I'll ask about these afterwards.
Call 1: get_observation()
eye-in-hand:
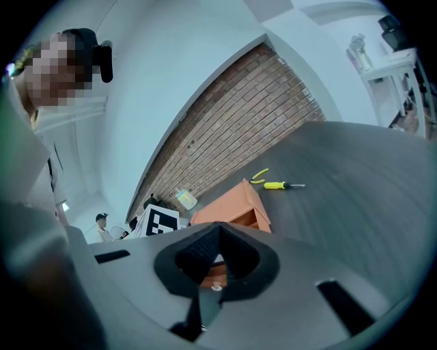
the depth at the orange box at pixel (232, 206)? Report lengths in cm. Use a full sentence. The camera sees the orange box at pixel (232, 206) at a depth of 27.2 centimetres.
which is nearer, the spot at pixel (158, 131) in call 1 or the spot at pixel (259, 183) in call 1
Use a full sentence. Of the two, the spot at pixel (158, 131) in call 1 and the spot at pixel (259, 183) in call 1, the one nearest the camera is the spot at pixel (259, 183) in call 1.
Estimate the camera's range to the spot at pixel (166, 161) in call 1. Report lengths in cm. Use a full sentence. The spot at pixel (166, 161) in call 1 has a depth from the camera of 115.1 centimetres.
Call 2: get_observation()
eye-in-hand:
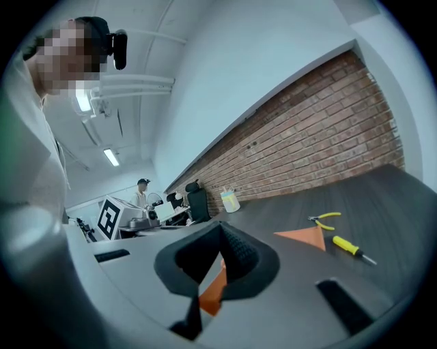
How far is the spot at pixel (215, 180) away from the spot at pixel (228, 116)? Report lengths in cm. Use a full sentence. Measured point to point, the spot at pixel (215, 180) and the spot at pixel (228, 116) are 84.0 centimetres apart.
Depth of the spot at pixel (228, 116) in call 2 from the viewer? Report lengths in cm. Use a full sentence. In camera coordinates, the spot at pixel (228, 116) in call 2 has a depth of 82.0 centimetres.
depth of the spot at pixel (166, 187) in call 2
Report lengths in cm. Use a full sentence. From the lens, the spot at pixel (166, 187) in call 2 is about 329.2 centimetres away.
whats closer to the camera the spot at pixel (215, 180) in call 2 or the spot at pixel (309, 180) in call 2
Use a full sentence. Measured from the camera, the closer of the spot at pixel (215, 180) in call 2 and the spot at pixel (309, 180) in call 2 is the spot at pixel (309, 180) in call 2.
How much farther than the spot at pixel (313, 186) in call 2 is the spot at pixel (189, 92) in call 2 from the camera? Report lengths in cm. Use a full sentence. The range offset of the spot at pixel (189, 92) in call 2 beyond the spot at pixel (313, 186) in call 2 is 51.9 centimetres.
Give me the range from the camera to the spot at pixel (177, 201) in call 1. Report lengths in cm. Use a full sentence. In camera coordinates, the spot at pixel (177, 201) in call 1 has a depth of 137.4 centimetres.
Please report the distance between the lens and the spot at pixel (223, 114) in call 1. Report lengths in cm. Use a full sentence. Along the camera's viewing axis, the spot at pixel (223, 114) in call 1 is 78.2 centimetres out.
